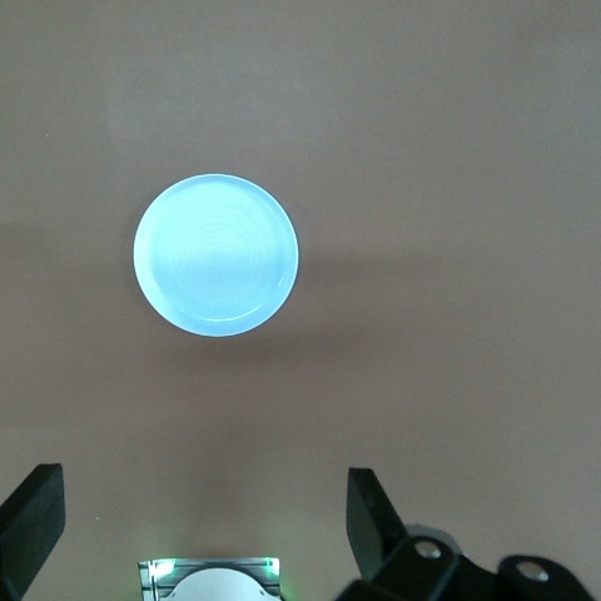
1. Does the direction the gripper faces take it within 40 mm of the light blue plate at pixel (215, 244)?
No
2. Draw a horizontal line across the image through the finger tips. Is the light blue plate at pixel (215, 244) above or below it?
Above
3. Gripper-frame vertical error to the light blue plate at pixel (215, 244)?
80 mm up
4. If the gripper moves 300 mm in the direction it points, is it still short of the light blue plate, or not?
Yes
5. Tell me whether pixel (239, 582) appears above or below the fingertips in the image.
Below
